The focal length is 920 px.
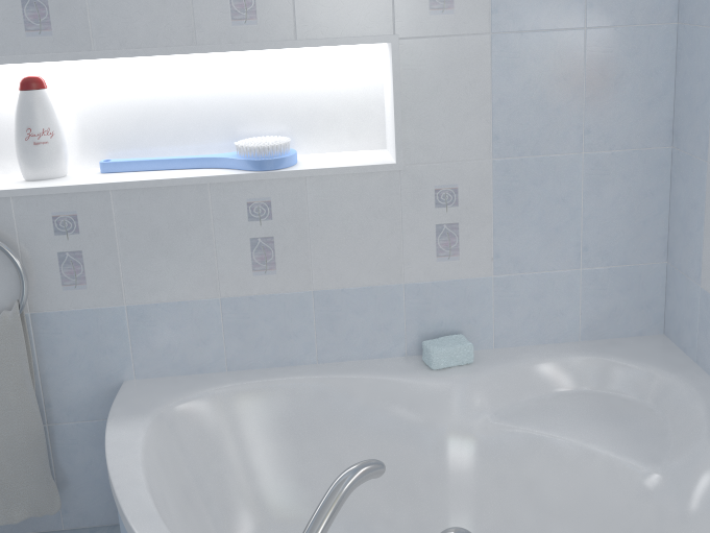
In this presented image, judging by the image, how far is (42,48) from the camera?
2.29 meters

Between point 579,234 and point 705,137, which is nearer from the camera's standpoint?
point 705,137

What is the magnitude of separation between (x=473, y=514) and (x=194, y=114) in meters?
1.31

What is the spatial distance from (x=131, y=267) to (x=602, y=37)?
4.56 ft

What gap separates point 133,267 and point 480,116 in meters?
1.01

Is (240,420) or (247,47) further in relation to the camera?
(240,420)

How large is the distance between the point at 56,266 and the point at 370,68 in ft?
3.30

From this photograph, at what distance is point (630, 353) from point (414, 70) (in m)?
0.99

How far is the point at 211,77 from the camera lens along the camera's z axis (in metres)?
2.53

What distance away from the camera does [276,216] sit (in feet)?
8.12

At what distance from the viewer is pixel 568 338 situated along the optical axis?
8.75 ft

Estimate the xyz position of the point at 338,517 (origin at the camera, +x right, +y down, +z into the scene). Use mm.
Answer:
(-44, 672, 2509)

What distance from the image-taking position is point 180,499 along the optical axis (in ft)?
7.71

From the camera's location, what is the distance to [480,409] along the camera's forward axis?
2.46 metres

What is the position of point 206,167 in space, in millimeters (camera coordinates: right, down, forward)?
(-402, -269, 2507)

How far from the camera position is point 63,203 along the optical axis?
2.41 metres

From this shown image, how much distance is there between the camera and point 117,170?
2.51 meters

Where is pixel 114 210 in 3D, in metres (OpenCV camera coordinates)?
(-0.63, -0.15, 2.43)

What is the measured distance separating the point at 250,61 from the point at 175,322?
0.75m

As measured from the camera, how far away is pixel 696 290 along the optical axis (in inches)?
96.3

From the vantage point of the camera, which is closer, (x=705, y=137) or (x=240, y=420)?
(x=705, y=137)
